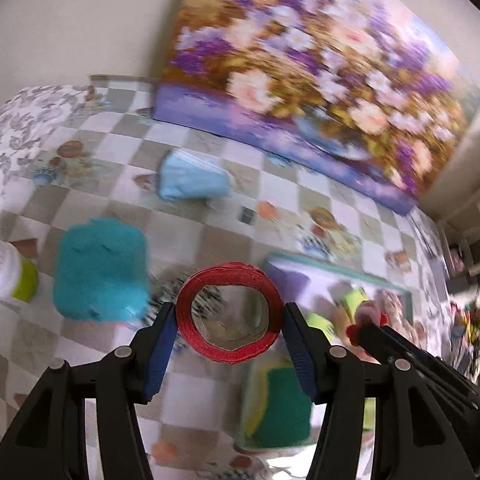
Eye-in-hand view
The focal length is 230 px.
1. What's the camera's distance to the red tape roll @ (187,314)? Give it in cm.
The estimated depth of the red tape roll @ (187,314) from the camera is 11.4 cm.
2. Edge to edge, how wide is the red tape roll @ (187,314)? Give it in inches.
The real-world width of the red tape roll @ (187,314) is close to 2.1 in.
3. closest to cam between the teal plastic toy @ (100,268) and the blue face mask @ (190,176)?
Weighing the teal plastic toy @ (100,268) against the blue face mask @ (190,176) for camera distance, the nearer is the teal plastic toy.
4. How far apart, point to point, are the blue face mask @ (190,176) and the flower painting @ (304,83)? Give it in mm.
Between the blue face mask @ (190,176) and the flower painting @ (304,83), the distance is 237 mm.
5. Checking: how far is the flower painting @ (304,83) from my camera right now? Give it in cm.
The distance between the lens and the flower painting @ (304,83) is 28.2 cm.
